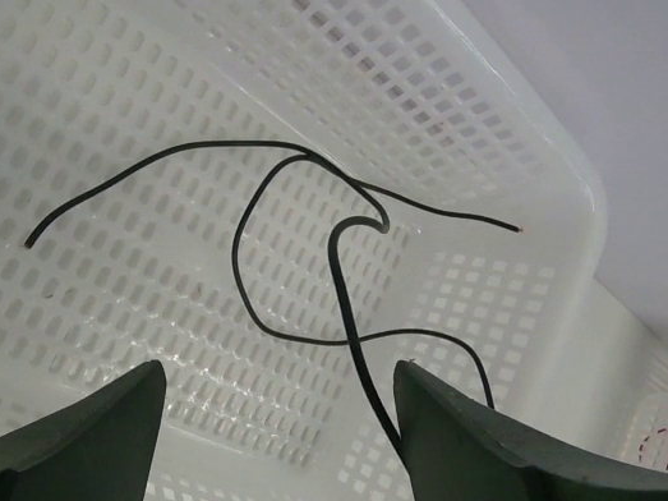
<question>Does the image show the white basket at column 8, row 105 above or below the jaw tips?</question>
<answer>above</answer>
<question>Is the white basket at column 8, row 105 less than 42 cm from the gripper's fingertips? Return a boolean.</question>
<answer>true</answer>
